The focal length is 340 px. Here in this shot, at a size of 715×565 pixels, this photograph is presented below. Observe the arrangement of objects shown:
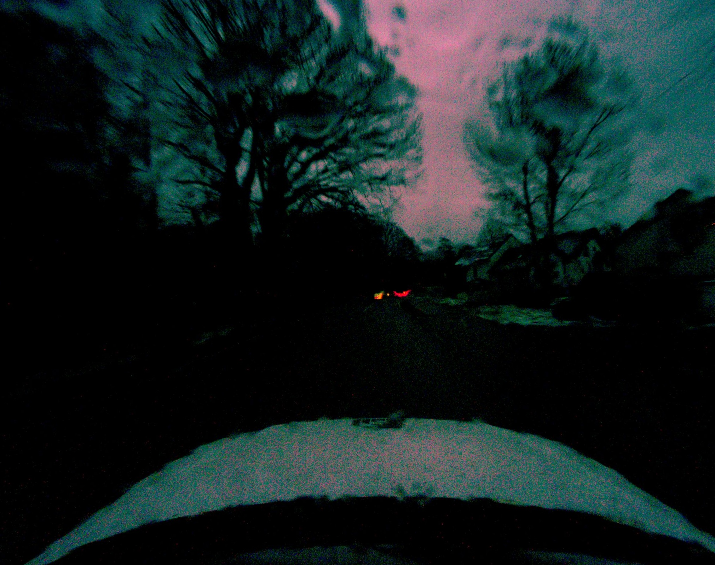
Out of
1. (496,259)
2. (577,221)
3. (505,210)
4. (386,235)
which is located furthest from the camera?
(496,259)

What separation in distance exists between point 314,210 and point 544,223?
668 inches

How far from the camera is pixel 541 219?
89.2ft

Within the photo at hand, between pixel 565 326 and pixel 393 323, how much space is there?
716 cm

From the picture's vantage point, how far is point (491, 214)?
24.3 metres

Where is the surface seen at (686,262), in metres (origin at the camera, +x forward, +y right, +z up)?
(28.71, 29.18, 1.74)

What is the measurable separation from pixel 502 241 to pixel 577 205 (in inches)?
1553

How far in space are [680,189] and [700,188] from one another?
131cm

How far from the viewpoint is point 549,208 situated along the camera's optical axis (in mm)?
23114

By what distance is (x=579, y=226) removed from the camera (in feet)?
80.7

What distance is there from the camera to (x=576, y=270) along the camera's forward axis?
2514 inches

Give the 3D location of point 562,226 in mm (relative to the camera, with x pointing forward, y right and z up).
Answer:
(24347, 15140, 4006)

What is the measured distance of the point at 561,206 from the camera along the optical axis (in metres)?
25.5

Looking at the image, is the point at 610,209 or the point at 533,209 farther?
the point at 533,209

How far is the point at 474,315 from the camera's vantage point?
60.6 feet

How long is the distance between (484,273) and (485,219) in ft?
117

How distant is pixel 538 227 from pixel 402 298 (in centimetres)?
5486

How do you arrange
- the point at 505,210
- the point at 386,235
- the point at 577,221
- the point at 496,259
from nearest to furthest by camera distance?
the point at 386,235
the point at 577,221
the point at 505,210
the point at 496,259

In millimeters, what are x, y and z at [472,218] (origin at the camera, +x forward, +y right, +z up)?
(24824, 8620, 4641)

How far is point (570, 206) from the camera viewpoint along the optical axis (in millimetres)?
21309

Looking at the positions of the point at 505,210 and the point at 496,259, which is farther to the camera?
the point at 496,259

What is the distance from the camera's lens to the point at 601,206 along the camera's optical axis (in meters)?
22.4

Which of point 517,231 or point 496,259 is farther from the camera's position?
point 496,259
